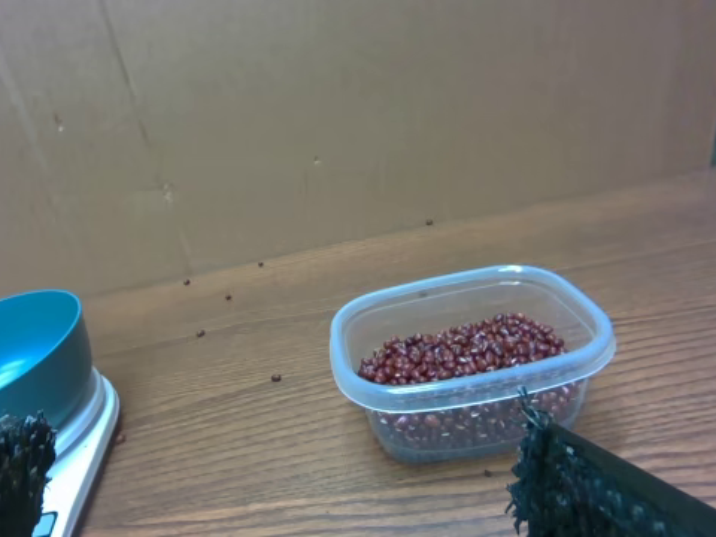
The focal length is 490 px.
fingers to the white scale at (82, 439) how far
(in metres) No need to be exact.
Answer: 0.32
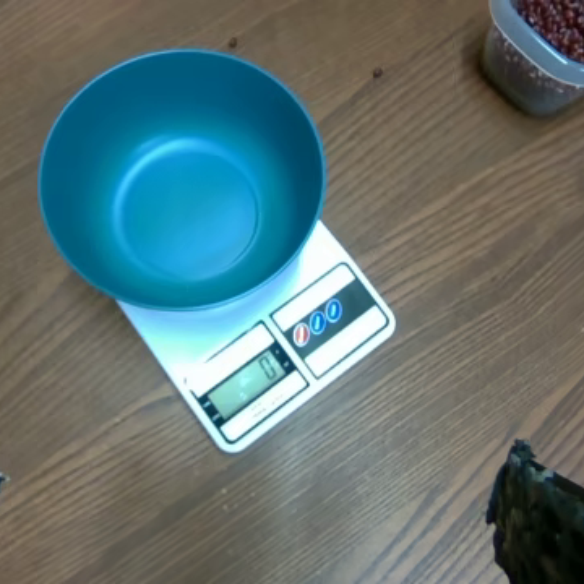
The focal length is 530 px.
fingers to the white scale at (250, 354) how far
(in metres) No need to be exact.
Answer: 0.27
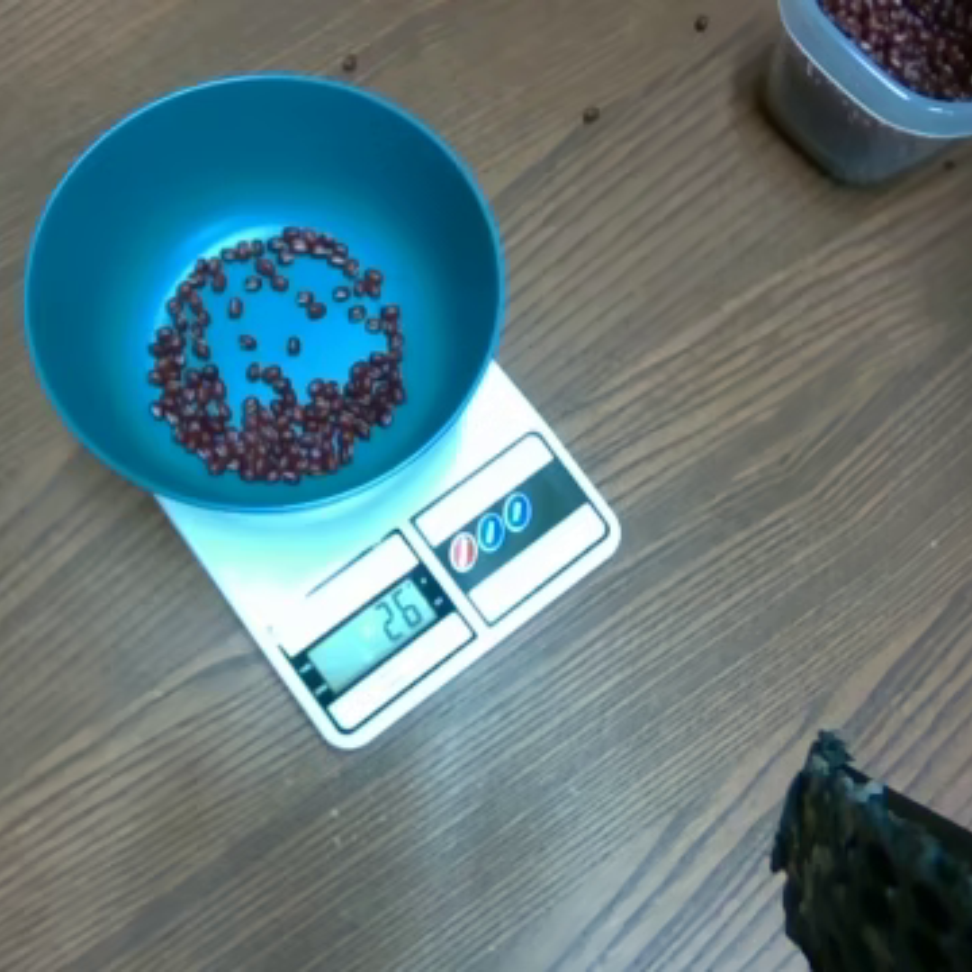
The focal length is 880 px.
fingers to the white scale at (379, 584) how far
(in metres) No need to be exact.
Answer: 0.26
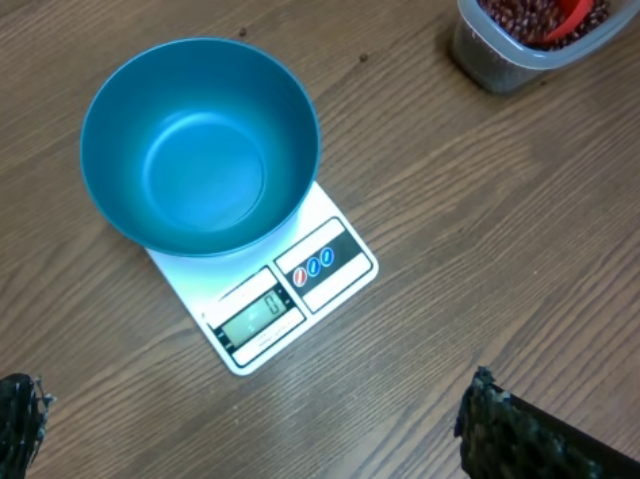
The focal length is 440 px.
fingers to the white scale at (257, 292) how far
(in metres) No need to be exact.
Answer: 0.27
